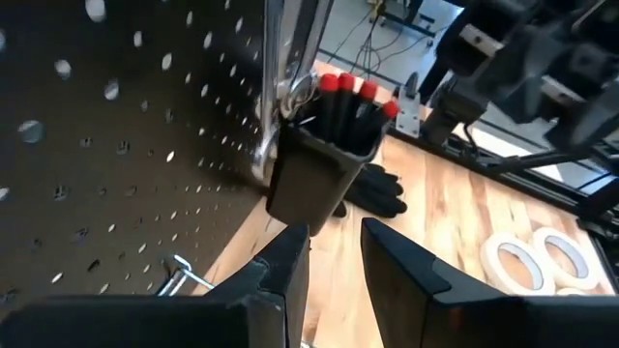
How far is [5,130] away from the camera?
0.243 feet

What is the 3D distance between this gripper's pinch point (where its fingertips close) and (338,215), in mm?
354

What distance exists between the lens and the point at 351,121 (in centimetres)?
26.9

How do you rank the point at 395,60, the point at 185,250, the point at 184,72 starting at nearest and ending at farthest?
the point at 184,72, the point at 185,250, the point at 395,60

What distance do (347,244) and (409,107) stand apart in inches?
15.95

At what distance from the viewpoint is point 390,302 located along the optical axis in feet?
0.264

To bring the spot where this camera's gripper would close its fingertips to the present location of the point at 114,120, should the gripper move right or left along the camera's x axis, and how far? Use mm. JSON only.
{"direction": "left", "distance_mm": 77}

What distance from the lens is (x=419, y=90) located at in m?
0.784

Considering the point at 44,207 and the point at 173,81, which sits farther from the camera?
the point at 173,81

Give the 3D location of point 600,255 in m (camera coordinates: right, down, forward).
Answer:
(0.554, 0.151, 0.596)

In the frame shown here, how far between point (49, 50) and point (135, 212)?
8.6 centimetres

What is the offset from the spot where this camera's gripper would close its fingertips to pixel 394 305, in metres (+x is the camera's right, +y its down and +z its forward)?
(0.010, 0.013, -0.032)

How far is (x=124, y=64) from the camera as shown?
0.322 feet

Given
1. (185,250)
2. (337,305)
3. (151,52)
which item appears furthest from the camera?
(337,305)

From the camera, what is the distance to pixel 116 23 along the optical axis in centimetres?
8.9

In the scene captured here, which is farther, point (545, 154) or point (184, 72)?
point (545, 154)

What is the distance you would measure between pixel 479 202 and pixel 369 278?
0.579m

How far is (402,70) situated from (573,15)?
2658 millimetres

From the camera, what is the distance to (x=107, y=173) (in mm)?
114

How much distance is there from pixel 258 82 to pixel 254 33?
44mm

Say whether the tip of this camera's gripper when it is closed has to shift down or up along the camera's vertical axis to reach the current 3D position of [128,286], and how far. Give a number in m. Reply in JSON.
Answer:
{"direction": "down", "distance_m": 0.041}

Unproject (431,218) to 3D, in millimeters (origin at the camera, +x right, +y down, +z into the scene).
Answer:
(200, 70, 524)

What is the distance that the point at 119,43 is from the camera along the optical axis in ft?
0.304

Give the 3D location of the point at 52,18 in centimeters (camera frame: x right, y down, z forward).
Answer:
(-6.0, -3.7, 7.2)

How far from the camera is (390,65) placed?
2.699 metres

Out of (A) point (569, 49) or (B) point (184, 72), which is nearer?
(B) point (184, 72)

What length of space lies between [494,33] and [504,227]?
42.4 cm
